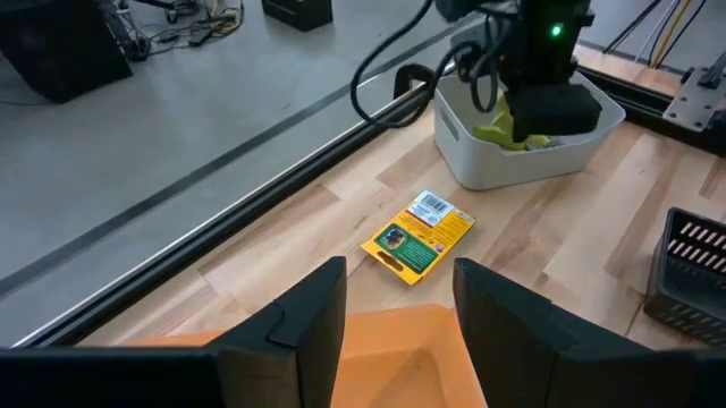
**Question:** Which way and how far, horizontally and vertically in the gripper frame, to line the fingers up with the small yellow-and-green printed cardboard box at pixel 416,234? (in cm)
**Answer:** 4.3 centimeters right, 10.6 centimeters down

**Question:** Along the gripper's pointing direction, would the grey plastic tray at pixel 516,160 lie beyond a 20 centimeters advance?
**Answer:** yes

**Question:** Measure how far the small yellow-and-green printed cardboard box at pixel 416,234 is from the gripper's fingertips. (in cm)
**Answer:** 28.8 centimeters

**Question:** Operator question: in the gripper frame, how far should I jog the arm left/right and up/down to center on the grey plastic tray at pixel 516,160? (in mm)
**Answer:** 158 millimeters right, 35 millimeters down

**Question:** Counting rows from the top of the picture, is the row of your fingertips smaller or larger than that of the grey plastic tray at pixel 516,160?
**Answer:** larger

